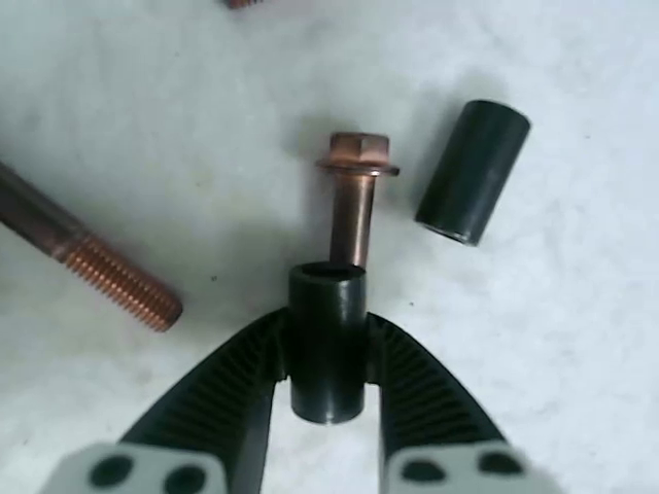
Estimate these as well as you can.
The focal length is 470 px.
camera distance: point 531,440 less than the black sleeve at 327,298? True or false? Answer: false
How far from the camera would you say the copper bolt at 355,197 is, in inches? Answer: 4.7
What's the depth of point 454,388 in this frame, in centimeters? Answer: 9.5
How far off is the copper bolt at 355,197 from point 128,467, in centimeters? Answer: 7.6
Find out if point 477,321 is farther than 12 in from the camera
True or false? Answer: false
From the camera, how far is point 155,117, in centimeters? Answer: 10.9
